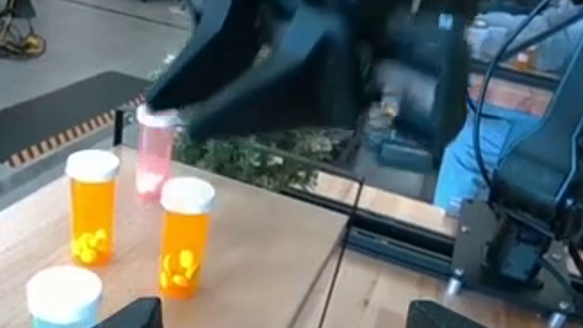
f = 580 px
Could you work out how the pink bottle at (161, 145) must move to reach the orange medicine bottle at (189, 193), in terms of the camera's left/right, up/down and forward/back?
Right by 2.8 cm / down by 3.8 cm / back by 9.8 cm

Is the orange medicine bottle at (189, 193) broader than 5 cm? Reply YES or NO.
NO

